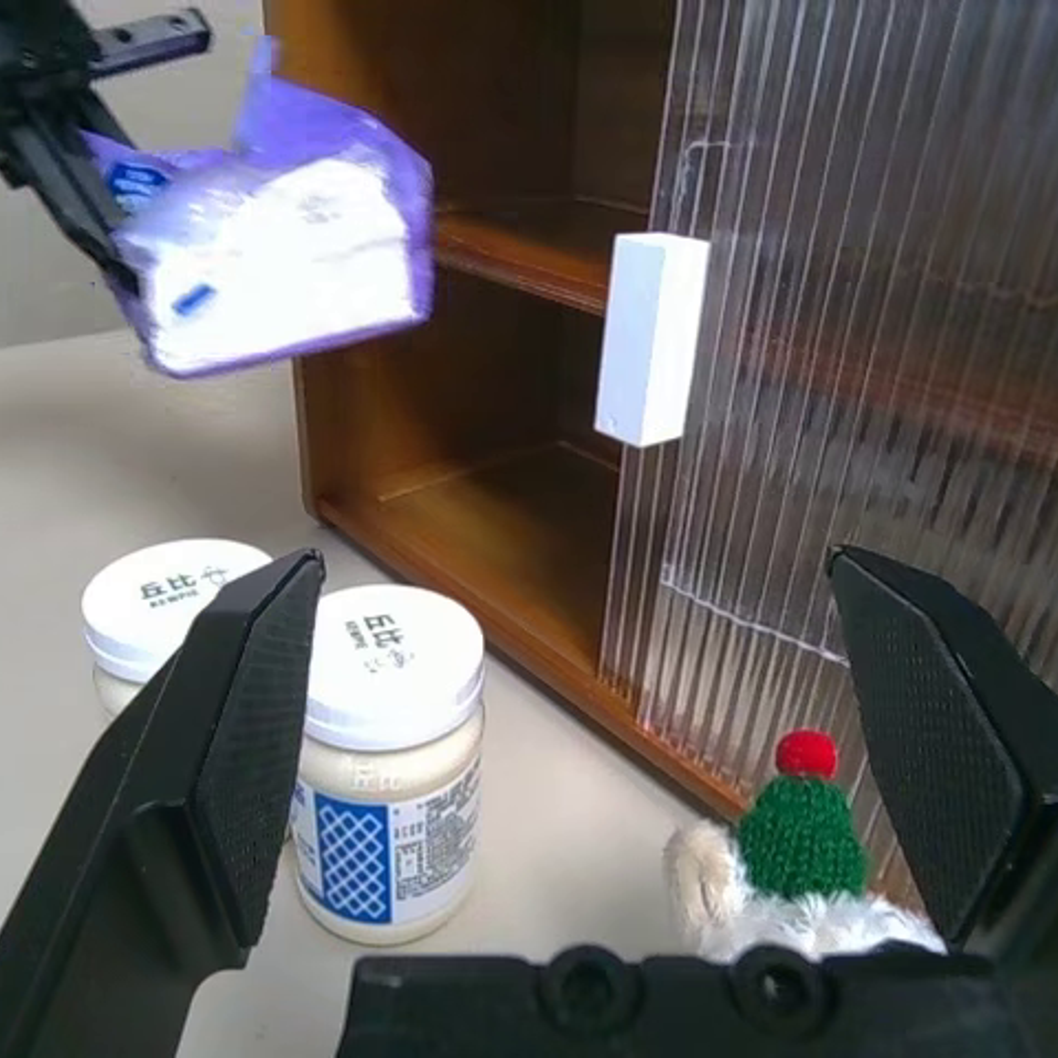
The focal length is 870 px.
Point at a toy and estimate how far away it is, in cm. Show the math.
Pixel: (779, 880)
Edges: (684, 941), (859, 846)
Apparent size = sqrt((859 - 684)^2 + (941 - 846)^2) = 199 px
Real size: about 4.0 cm
Depth = focal length * real size / apparent size = 870 * 4.0 / 199 = 17.5 cm
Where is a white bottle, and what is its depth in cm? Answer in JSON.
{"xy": [393, 732], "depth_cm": 20.9}
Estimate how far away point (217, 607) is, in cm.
8.7
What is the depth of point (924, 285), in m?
0.190
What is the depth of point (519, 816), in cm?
28.4
